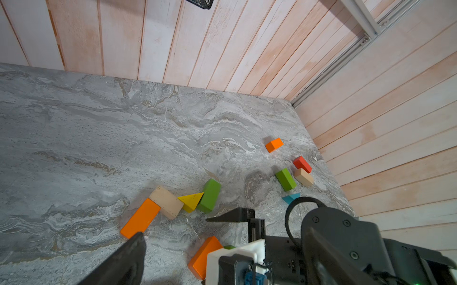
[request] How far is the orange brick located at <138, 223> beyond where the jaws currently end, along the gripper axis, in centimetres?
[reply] 11.2 centimetres
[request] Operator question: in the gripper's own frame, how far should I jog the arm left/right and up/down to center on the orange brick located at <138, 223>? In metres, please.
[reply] left: 0.135 metres; down: 0.128 metres
